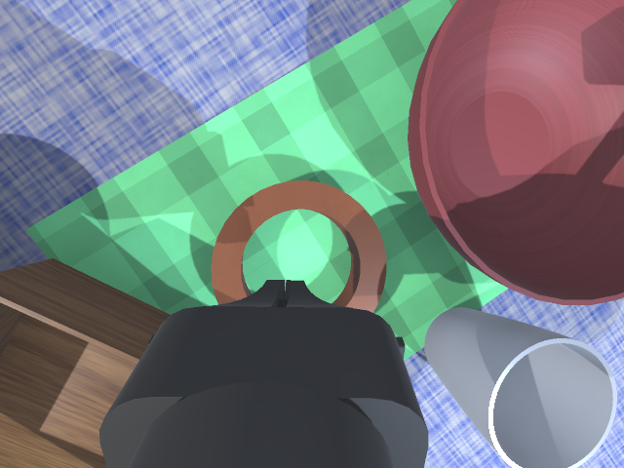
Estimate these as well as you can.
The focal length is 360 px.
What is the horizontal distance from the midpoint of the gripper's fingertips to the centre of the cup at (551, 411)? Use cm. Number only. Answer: 14.8
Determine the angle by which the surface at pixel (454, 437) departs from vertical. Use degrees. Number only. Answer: 90
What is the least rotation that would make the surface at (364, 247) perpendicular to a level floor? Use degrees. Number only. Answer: 90
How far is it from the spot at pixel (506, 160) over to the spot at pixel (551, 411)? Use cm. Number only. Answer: 16.8
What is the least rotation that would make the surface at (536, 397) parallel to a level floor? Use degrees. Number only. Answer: 84
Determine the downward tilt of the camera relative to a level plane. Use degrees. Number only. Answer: 81
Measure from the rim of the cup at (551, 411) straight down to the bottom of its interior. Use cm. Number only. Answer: 8.6
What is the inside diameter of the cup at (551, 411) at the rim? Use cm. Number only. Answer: 6.9
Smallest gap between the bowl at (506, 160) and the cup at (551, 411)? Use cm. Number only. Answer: 1.5
